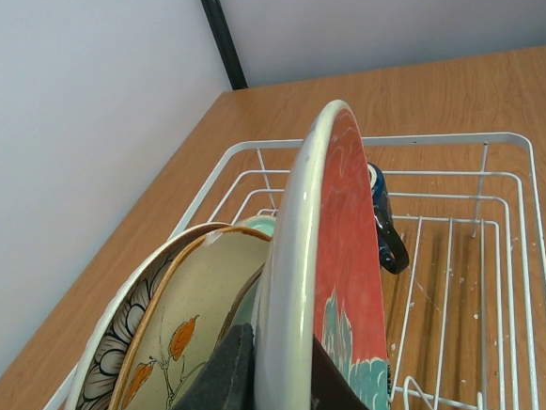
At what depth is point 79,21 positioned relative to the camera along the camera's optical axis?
21.33 inches

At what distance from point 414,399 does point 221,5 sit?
0.853 metres

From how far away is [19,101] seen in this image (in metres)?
0.465

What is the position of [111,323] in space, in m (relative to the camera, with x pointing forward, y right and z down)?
(0.172, -0.077, 0.056)

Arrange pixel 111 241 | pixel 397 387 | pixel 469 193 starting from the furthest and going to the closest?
1. pixel 111 241
2. pixel 469 193
3. pixel 397 387

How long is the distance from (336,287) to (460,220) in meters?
0.285

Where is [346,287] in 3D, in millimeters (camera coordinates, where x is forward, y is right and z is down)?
(196, 39, 44)

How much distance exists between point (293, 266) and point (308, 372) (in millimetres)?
20

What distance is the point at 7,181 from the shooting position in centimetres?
45.2

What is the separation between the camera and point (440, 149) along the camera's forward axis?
20.59 inches

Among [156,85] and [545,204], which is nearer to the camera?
[545,204]

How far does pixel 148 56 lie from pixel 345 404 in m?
0.726

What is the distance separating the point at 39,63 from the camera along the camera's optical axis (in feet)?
1.604

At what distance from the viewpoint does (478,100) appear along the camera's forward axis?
58.3 centimetres

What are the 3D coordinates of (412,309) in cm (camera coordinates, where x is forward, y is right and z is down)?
(35.6, 13.5, 10.2)

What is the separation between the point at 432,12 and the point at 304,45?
267mm

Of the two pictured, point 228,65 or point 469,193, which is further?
point 228,65

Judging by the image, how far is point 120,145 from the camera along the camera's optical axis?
2.020 feet

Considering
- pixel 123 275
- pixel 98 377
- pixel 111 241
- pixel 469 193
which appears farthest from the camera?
pixel 111 241

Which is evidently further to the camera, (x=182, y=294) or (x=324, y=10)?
(x=324, y=10)

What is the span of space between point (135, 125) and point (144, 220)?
177 mm

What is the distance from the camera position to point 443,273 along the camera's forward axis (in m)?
0.377

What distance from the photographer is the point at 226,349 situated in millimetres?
76
